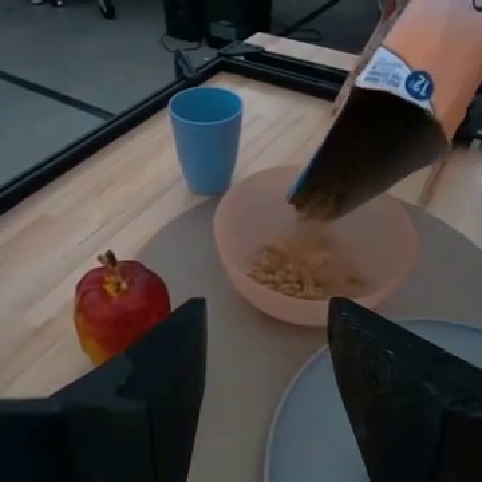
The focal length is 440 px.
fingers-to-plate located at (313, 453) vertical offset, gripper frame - down by 19 cm
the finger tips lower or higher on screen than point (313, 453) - higher
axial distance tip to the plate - 14 cm
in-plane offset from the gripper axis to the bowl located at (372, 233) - right by 12 cm, then down by 7 cm
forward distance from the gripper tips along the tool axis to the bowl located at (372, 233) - 29 cm
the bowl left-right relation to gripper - right
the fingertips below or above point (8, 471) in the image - above
